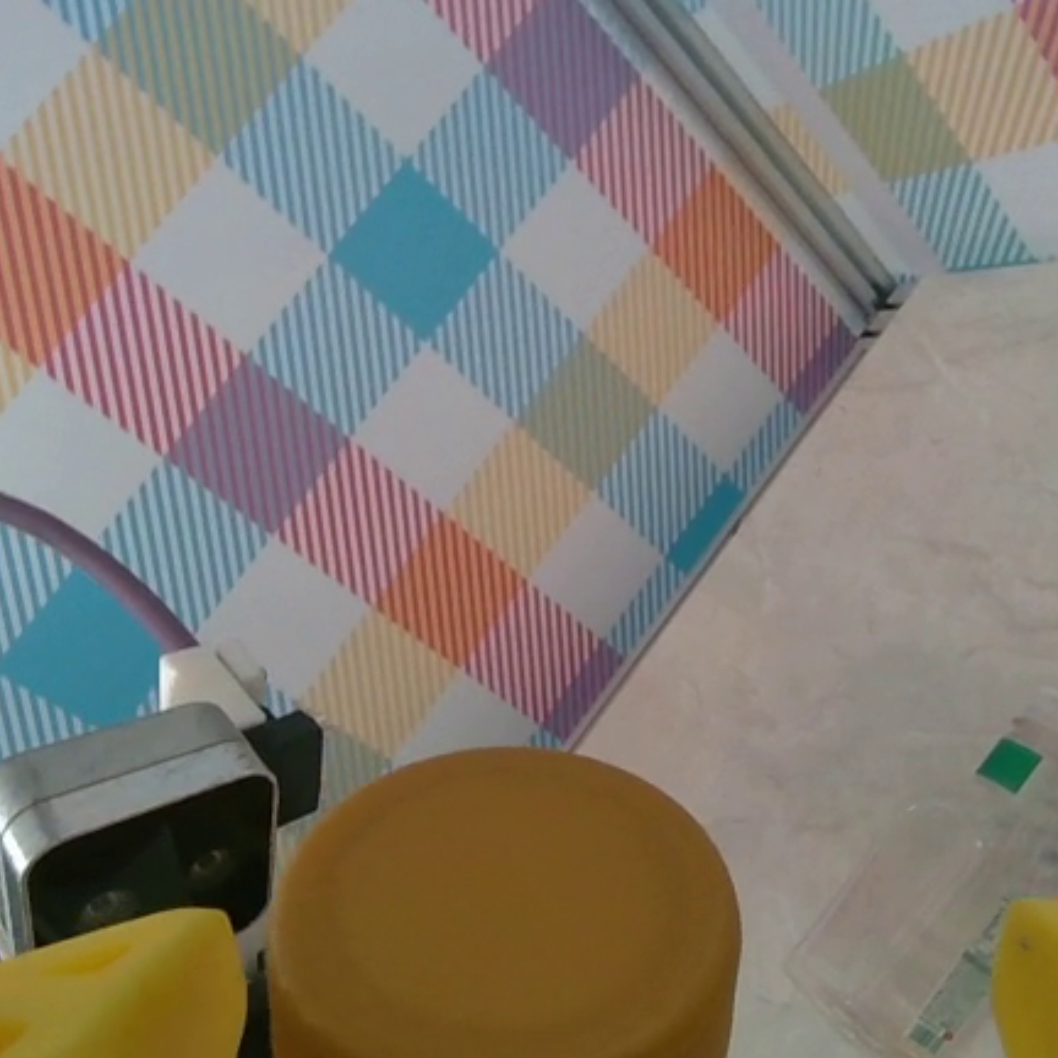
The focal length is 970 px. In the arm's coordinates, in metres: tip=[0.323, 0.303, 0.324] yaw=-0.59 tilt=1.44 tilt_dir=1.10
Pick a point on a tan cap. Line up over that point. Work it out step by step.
Tan cap: at (503, 961)
Spot straight below the gripper: (613, 954)
Gap right in the image ≈ 0.001 m
Gap up in the image ≈ -0.008 m
Image right, in the arm's axes = (cos(yaw), sin(yaw)) = (cos(-0.59), sin(-0.59)) = (0.831, -0.556)
Image up, in the arm's axes = (-sin(yaw), cos(yaw)) = (0.556, 0.831)
Move = gap right × image right + gap up × image up = 0.001 × (0.831, -0.556) + (-0.008) × (0.556, 0.831) = (-0.004, -0.007) m
New position = tip + move = (0.323, 0.303) + (-0.004, -0.007) = (0.319, 0.296) m
Length of the move = √((-0.004)² + (-0.007)²) = 0.008 m
Already lined up (within 0.02 m)? 0.008 < 0.02, so yes
